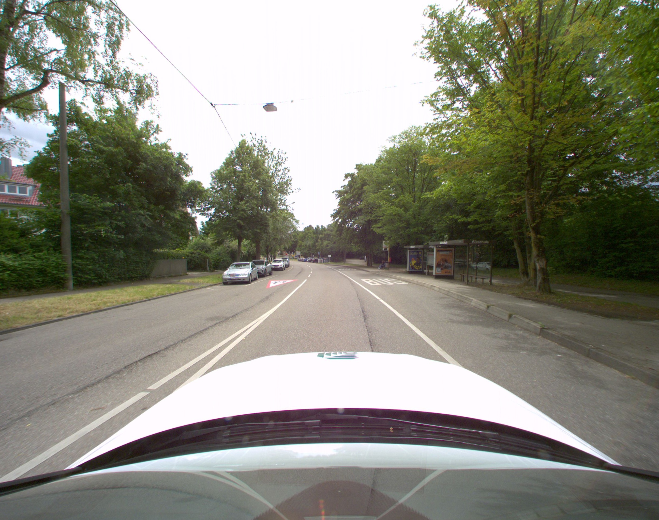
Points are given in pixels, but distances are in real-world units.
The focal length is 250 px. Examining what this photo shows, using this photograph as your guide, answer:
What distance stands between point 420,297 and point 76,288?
50.9 ft

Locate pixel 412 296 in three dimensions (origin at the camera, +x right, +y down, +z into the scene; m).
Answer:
(2.99, 1.44, 9.46)

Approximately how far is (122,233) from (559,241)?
25545mm

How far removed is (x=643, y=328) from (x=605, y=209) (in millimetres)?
11339

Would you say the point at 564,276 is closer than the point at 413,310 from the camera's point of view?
No

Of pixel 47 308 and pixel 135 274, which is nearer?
pixel 47 308

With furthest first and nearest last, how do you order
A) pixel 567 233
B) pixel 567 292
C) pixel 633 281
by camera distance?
1. pixel 567 233
2. pixel 633 281
3. pixel 567 292

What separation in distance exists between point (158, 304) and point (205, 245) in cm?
2352

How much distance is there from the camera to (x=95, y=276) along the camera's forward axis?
12.7m

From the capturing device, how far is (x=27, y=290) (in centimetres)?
989

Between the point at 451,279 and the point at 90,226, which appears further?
the point at 451,279

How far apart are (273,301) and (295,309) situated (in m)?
1.74

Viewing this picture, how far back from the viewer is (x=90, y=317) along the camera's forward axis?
23.0 feet

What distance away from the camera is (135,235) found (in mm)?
13785

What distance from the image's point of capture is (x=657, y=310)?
6748 millimetres

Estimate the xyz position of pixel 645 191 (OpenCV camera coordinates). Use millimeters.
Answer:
(14953, -3194, 11856)

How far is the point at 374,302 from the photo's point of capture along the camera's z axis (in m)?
8.55

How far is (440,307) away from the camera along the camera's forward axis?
741 cm

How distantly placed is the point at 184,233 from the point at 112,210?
5.72 metres

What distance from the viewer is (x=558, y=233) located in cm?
1576

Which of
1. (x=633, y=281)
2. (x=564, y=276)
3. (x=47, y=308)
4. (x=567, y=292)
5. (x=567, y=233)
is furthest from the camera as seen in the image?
(x=567, y=233)

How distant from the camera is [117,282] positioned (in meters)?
14.1

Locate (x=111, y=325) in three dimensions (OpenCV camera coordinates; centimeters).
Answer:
(-555, 164, 615)
